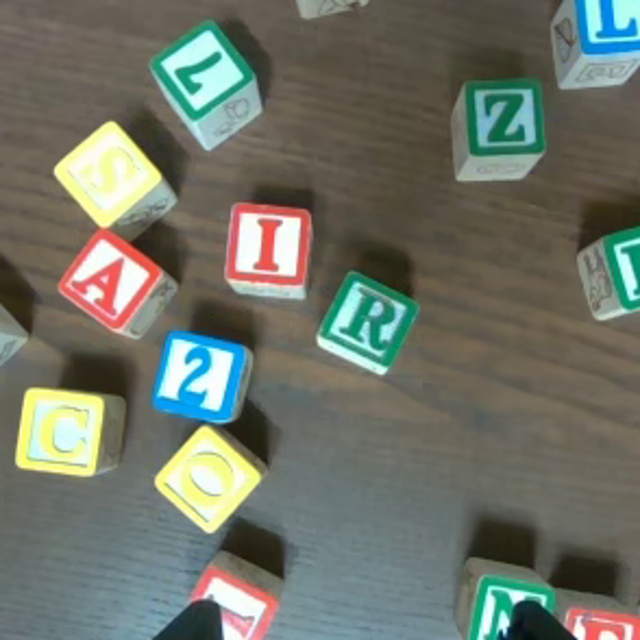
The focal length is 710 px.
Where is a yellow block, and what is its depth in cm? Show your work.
Location: (107, 175)
Endpoints: (76, 201), (137, 148)
Apparent size = √((137 − 76)² + (201 − 148)²) = 81 px
True size ≈ 3.0 cm
Distance from the camera = focal length × true size / apparent size = 710 × 3.0 / 81 = 26.3 cm
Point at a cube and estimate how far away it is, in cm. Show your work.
Location: (205, 77)
Endpoints: (174, 110), (242, 59)
Apparent size = √((242 − 174)² + (110 − 59)²) = 85 px
True size ≈ 3.2 cm
Distance from the camera = focal length × true size / apparent size = 710 × 3.2 / 85 = 26.7 cm
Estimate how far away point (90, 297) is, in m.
0.261
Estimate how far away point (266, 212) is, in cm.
26.4
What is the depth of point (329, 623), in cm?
29.2
